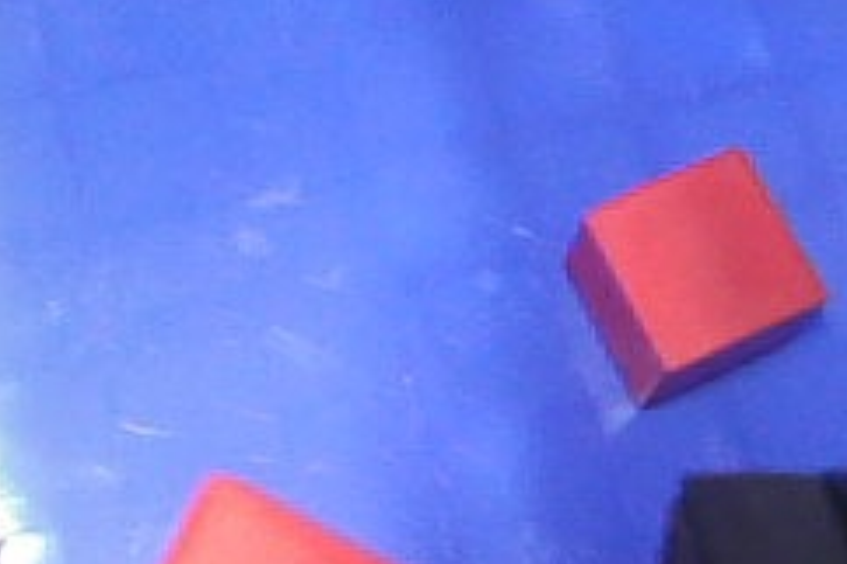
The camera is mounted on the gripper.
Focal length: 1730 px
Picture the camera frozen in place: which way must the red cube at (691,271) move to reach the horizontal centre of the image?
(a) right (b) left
b
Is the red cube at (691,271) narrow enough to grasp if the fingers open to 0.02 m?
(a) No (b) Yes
a
